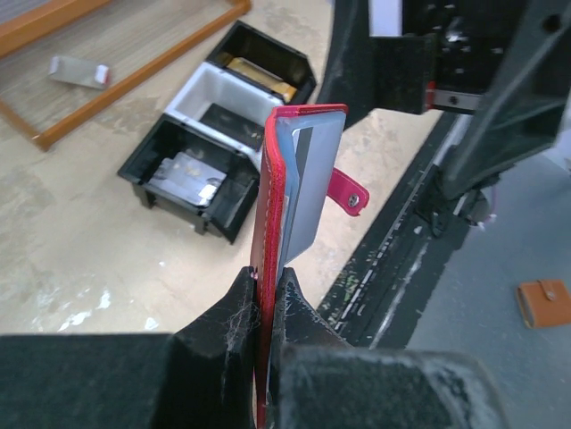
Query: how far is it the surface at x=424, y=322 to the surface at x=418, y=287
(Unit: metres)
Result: I'd say 0.057 m.
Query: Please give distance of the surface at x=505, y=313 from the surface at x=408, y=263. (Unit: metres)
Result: Around 0.198 m.
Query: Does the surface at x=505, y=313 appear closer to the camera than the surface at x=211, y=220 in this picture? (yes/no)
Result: No
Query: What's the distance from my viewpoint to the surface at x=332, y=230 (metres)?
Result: It's roughly 0.595 m from the lens.
